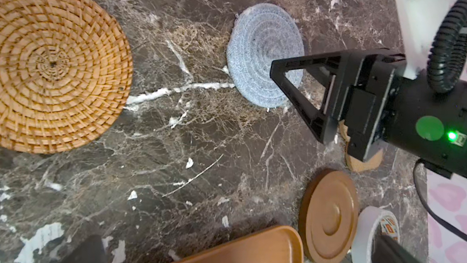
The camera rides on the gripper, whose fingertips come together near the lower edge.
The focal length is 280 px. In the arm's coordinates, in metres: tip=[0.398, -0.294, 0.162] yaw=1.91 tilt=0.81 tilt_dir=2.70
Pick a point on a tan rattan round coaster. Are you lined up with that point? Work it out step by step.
Tan rattan round coaster: pixel (36, 65)
Going straight down, the gripper lands at: (115, 176)
Offset right in the picture ≈ -0.053 m
Offset up in the picture ≈ 0.074 m
Picture right, in the arm's axes = (cos(yaw), sin(yaw)) = (cos(1.91), sin(1.91)) = (-0.333, 0.943)
Picture up, in the arm's axes = (-sin(yaw), cos(yaw)) = (-0.943, -0.333)
Move = offset right * picture right + offset up * picture up = -0.053 * (-0.333, 0.943) + 0.074 * (-0.943, -0.333) = (-0.052, -0.075) m
New position = tip + move = (0.398, -0.294) + (-0.052, -0.075) = (0.346, -0.369) m
Distance to move = sqrt((-0.052)^2 + (-0.075)^2) = 0.091 m
Lined up (within 0.02 m)? 0.091 >= 0.02, so no
